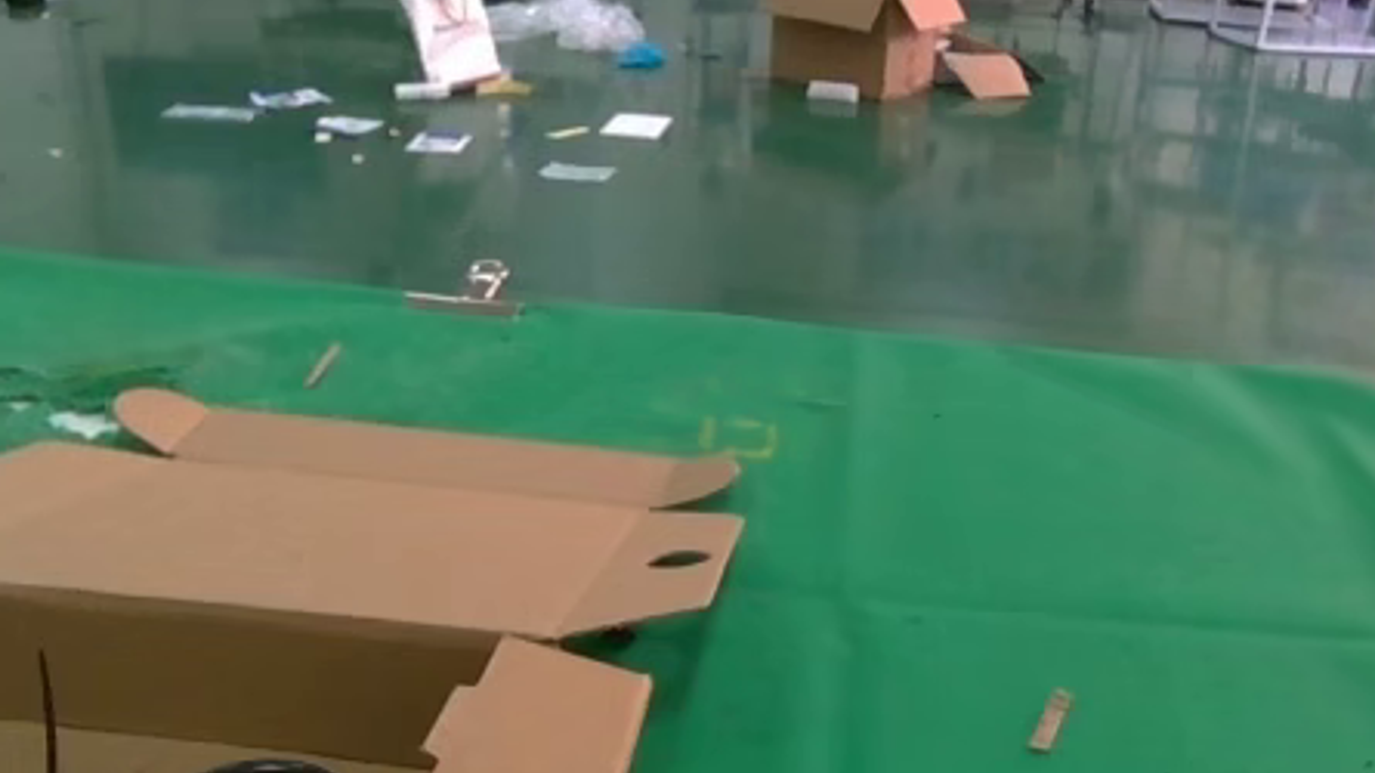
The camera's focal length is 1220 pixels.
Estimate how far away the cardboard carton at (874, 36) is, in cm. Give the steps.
Physical size: about 56.8 cm
Edges: (773, 28), (933, 42)
Size in the image = sqrt((933 - 773)^2 + (42 - 28)^2) = 161 px
Distance = focal length * physical size / size in the image = 1220 * 56.8 / 161 = 430.4 cm
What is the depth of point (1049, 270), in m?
3.077
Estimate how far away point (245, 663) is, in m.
0.401
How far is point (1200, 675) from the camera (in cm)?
47.6
